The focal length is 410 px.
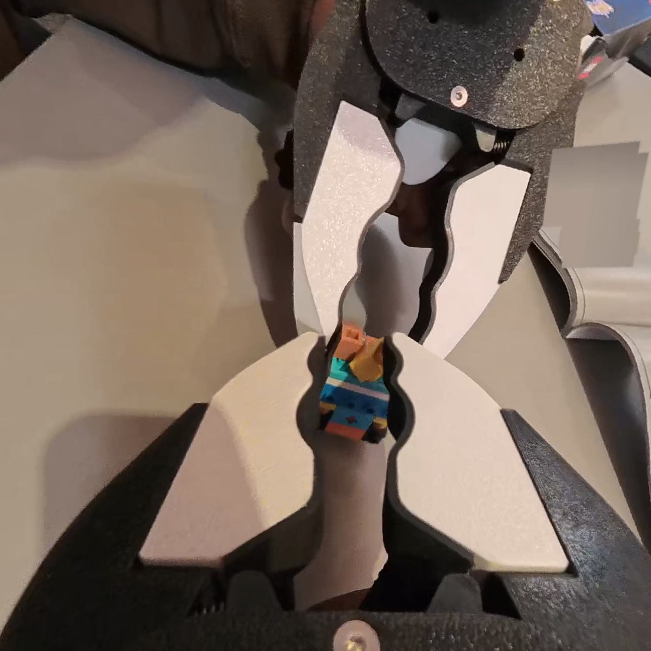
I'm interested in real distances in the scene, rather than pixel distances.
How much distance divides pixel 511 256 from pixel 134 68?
0.231 m

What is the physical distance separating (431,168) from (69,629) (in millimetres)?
174

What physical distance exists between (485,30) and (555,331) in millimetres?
187

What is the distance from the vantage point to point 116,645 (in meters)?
0.051

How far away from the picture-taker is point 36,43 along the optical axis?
0.250 metres

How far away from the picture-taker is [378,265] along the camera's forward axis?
0.776 feet

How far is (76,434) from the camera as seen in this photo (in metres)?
0.147

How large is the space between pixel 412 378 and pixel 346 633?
0.064 meters

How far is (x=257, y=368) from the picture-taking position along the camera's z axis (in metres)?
0.108

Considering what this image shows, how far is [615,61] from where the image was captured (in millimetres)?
437

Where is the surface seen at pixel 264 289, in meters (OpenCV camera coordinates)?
(-0.028, -0.017, 0.204)

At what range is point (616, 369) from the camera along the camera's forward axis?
25.9cm

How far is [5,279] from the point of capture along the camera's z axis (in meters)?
0.168

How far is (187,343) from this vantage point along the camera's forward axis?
6.97 inches

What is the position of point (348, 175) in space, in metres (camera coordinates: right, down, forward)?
(0.009, -0.050, 0.143)

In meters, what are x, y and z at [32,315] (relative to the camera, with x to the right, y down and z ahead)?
(-0.110, -0.003, 0.164)
